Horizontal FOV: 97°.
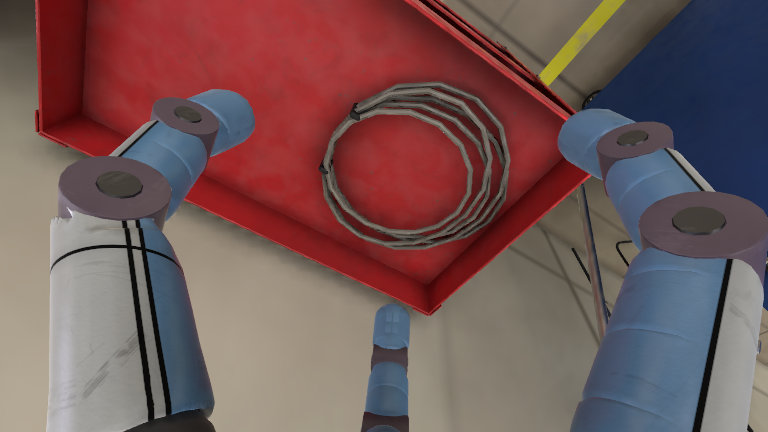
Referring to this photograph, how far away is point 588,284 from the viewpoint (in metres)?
1.28

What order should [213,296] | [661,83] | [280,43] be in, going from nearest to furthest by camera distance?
[280,43] → [213,296] → [661,83]

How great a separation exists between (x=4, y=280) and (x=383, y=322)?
457 mm

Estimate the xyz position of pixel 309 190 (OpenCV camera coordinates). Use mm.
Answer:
(-126, -43, 572)

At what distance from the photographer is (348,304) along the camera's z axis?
597mm

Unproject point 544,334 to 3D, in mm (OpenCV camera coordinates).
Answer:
(414, 306, 874)

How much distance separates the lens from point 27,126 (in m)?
0.50

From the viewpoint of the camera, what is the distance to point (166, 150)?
7.9 centimetres

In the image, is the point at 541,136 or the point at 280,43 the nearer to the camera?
the point at 280,43

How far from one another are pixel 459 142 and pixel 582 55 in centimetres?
85.9

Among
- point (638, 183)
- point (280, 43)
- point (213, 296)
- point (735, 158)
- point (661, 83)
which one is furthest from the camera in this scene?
point (661, 83)

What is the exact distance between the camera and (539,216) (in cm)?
48.8

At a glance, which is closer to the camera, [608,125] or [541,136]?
[608,125]

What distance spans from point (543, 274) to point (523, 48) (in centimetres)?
71.9

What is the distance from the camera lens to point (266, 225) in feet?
1.86

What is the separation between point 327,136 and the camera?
20.13 inches

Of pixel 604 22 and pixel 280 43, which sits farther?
pixel 604 22

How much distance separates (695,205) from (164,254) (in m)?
0.10

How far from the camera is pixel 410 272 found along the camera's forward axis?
66.9 cm

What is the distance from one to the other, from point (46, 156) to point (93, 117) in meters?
0.08

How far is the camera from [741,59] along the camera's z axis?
670 millimetres

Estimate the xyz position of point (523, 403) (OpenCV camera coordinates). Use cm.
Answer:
(27.3, 36.6, 66.2)

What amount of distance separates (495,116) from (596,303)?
54.0cm
